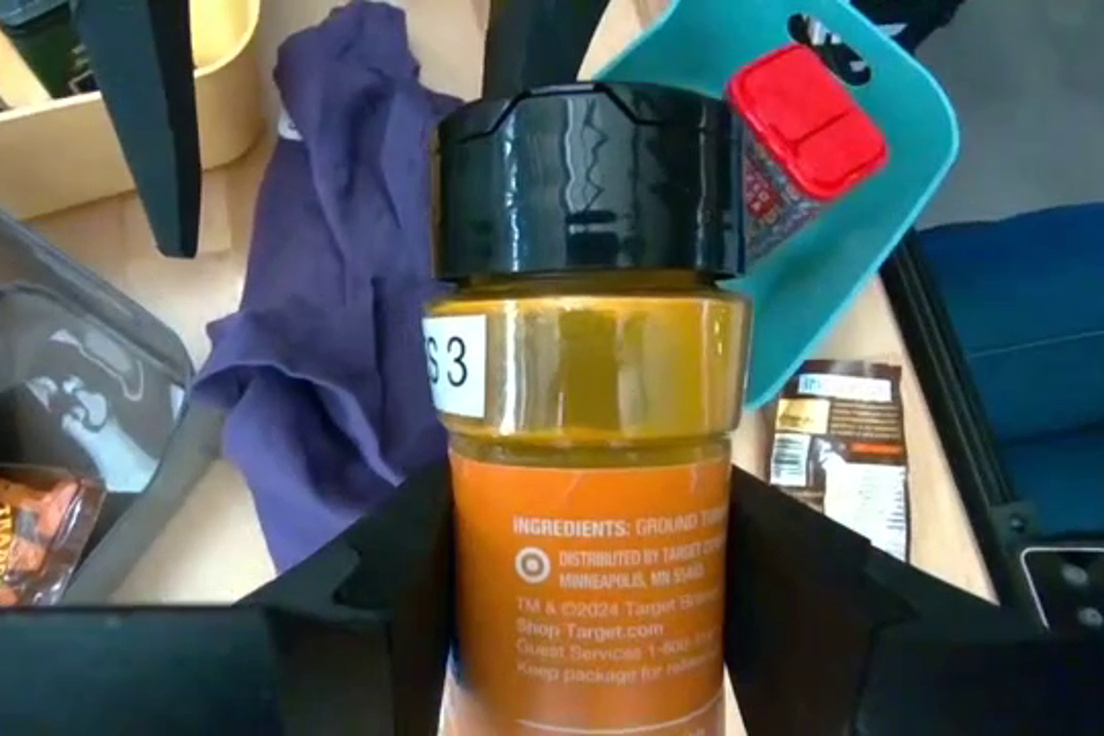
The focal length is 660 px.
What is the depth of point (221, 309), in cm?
30.1
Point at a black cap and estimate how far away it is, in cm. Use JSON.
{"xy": [589, 164], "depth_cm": 7.5}
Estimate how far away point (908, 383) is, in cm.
34.4
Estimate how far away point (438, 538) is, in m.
0.081
